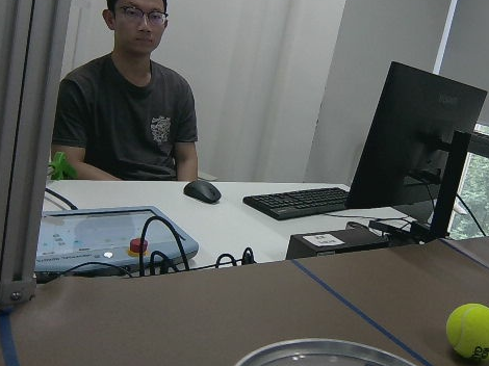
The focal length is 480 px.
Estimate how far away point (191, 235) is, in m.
1.027
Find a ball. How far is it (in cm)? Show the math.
Position in the image: (473, 328)
Endpoints: (475, 304), (475, 361)
Size in pixels = 361 - 304 = 57 px
Physical size ≈ 6.6 cm
Distance = focal length * physical size / size in pixels = 480 * 6.6 / 57 = 55.6 cm
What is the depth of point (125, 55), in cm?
152.3
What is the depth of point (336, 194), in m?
1.544
